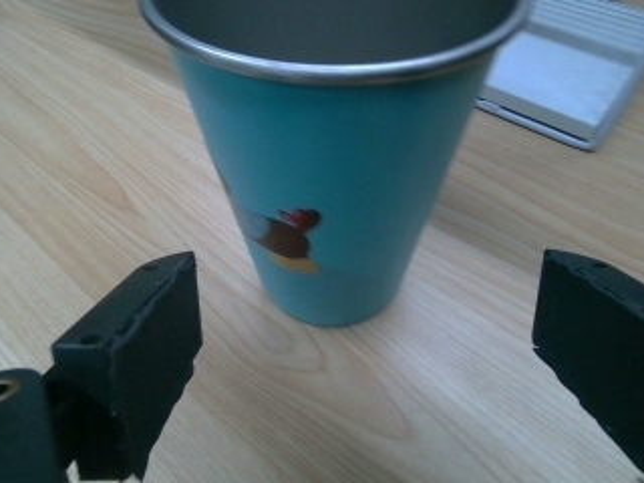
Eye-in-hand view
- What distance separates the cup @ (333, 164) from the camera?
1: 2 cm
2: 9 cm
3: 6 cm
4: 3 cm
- 2
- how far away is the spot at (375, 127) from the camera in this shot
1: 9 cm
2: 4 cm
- 1
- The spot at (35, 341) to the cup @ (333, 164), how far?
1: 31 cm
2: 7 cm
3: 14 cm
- 3
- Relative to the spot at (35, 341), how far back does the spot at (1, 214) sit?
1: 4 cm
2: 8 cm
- 1
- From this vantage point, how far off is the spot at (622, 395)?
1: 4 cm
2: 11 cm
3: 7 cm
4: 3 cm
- 3
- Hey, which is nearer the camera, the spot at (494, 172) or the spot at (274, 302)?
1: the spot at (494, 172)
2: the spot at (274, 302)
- 2
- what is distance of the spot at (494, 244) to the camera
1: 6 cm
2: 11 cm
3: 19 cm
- 3
